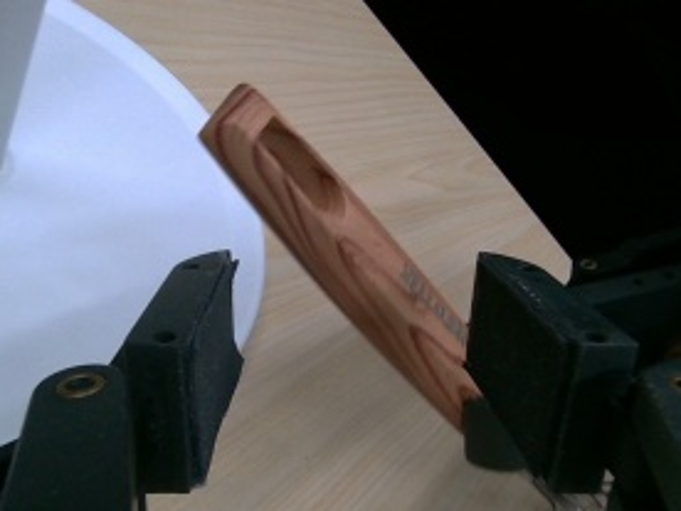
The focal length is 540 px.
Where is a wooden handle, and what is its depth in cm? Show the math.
Location: (366, 275)
Edge pixels: (318, 284), (383, 227)
Span in pixels = √((383 − 318)² + (284 − 227)²) = 86 px
True span ≈ 2.0 cm
Depth = focal length × true span ÷ span in pixels = 540 × 2.0 ÷ 86 = 12.6 cm
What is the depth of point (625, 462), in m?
0.074
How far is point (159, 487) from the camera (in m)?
0.081
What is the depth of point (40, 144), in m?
0.180
